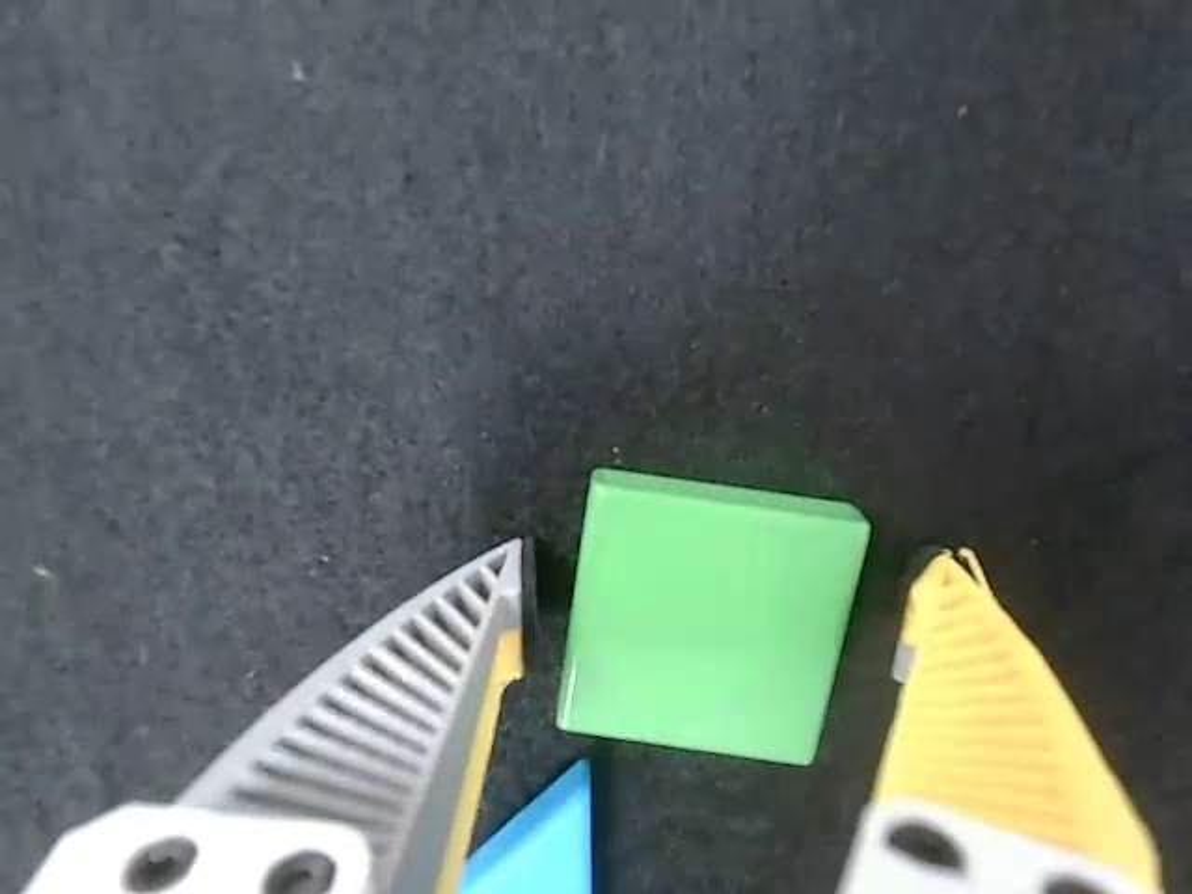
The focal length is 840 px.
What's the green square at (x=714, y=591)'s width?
3.8 cm.
